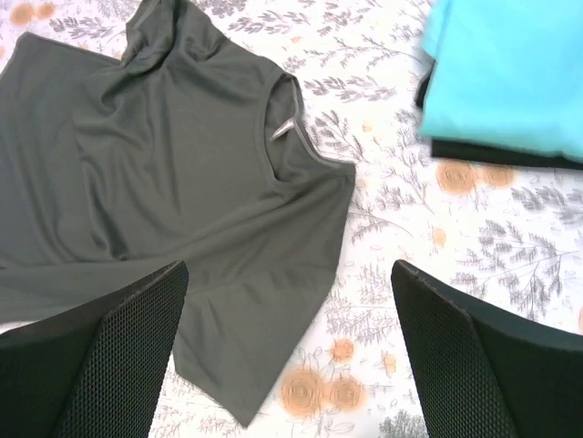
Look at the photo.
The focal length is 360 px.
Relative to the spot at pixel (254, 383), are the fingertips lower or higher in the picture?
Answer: higher
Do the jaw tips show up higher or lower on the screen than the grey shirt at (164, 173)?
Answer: lower
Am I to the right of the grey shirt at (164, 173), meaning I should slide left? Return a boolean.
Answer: true
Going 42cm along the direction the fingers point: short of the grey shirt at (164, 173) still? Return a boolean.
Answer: false
